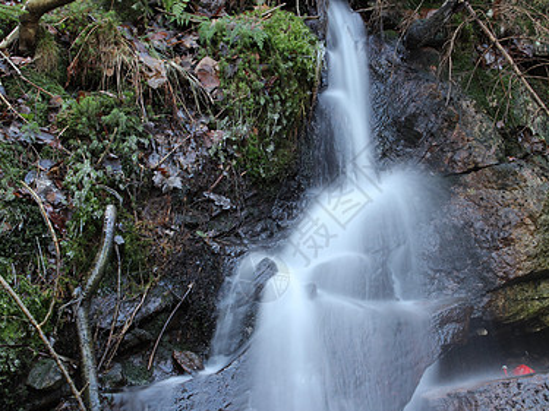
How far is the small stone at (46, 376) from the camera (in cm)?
260.9
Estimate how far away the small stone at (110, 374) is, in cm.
281.2
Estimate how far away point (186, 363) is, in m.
3.062
